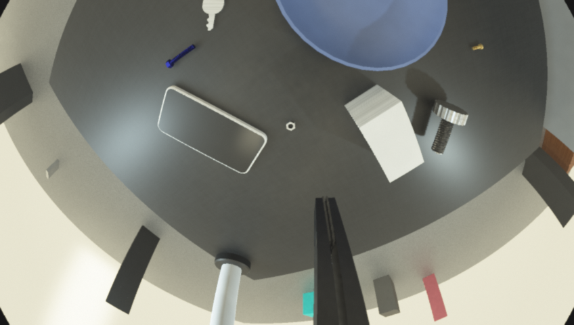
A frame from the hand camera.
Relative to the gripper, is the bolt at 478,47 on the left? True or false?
False
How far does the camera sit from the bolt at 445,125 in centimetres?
18.8
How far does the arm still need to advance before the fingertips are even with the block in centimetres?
6.2
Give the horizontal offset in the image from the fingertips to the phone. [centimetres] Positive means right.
-12.1
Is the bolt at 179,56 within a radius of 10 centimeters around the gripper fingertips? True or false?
False
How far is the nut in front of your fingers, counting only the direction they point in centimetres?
12.1
